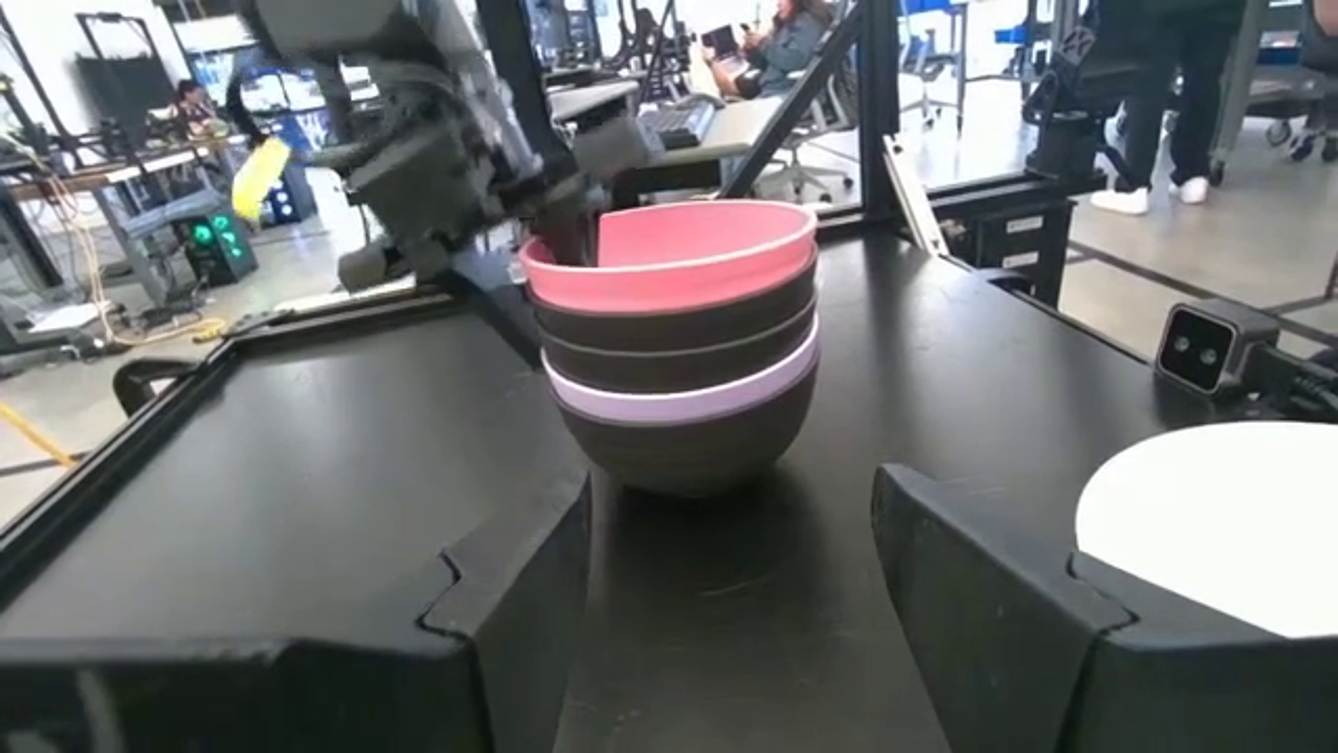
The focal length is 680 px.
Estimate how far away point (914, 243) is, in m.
0.705
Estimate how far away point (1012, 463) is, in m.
0.369
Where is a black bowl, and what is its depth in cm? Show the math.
Pixel: (607, 369)
Edges: (552, 366), (803, 339)
Span in the image = √((803 − 552)² + (366 − 339)²) = 252 px
Real span ≈ 11.8 cm
Distance from the camera = focal length × real span / span in the image = 680 × 11.8 / 252 = 31.8 cm
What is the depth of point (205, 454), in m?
0.523
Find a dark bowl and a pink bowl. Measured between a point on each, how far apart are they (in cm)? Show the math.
Dark bowl: pixel (695, 327), depth ≈ 29.0 cm
Pink bowl: pixel (703, 272), depth ≈ 28.1 cm
Offset in the image plane ≈ 2.2 cm
Depth offset = 29.0 − 28.1 = 0.9 cm
Total distance = √(offset in the image plane² + depth offset²) = √(2.2² + 0.9²) = 2.4 cm
